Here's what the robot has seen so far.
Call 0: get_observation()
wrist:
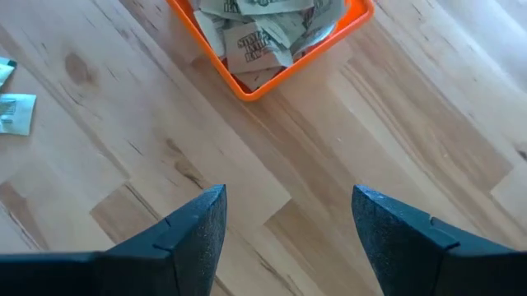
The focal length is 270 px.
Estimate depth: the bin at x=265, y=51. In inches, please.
7.8 in
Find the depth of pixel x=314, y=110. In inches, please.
9.2 in
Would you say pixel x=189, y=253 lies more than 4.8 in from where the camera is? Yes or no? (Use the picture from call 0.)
No
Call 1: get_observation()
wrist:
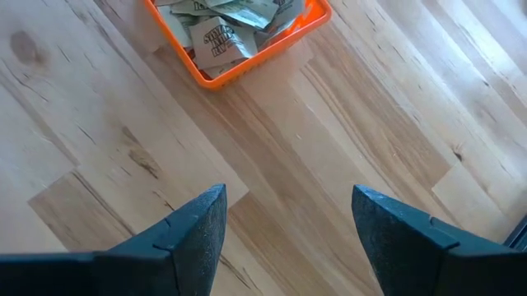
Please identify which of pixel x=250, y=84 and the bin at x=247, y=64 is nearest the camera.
The bin at x=247, y=64
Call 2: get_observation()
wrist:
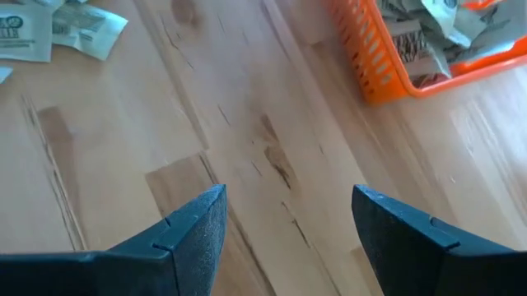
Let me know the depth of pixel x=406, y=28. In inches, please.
6.7 in
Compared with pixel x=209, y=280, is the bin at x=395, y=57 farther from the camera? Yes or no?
Yes
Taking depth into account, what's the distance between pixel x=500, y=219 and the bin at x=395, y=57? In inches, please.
6.1 in
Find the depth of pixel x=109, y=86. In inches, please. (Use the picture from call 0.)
8.9 in
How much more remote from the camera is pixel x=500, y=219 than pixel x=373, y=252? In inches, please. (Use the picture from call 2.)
4.2 in
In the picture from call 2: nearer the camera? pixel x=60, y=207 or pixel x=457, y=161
Pixel x=60, y=207
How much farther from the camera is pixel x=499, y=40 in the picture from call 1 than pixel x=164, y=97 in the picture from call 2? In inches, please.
4.6 in
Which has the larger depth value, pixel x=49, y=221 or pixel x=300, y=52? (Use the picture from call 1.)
Pixel x=300, y=52
